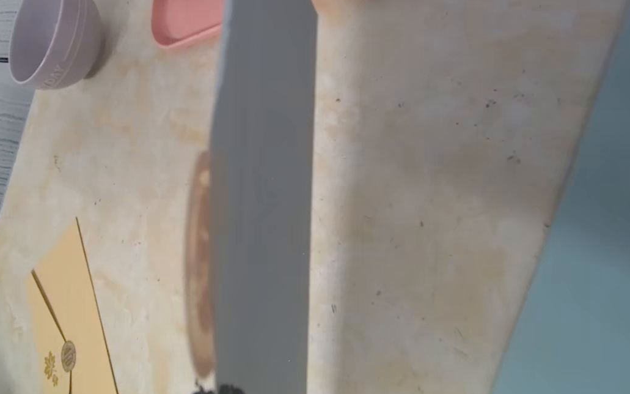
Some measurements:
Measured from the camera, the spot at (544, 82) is 201 mm away.
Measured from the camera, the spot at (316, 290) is 239 mm away.
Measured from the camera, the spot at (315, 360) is 235 mm away.
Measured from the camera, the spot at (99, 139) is 365 mm away.
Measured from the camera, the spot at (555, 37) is 201 mm away.
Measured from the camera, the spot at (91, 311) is 339 mm away.
